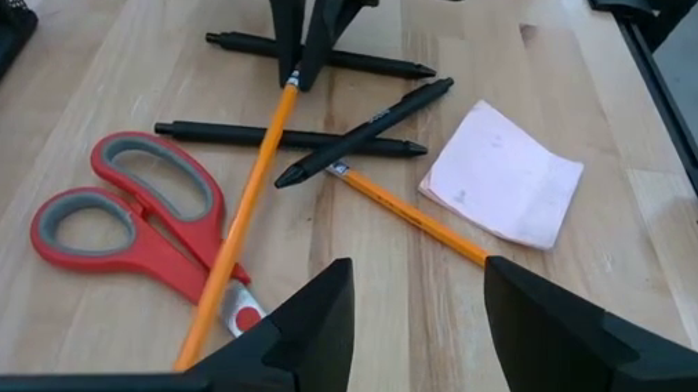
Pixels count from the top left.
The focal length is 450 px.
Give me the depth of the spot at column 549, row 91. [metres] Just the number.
0.293
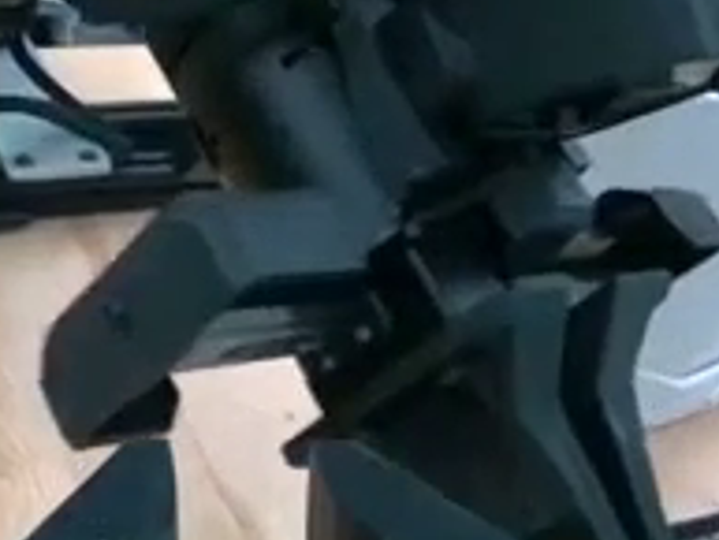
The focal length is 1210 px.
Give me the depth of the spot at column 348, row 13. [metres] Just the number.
0.247
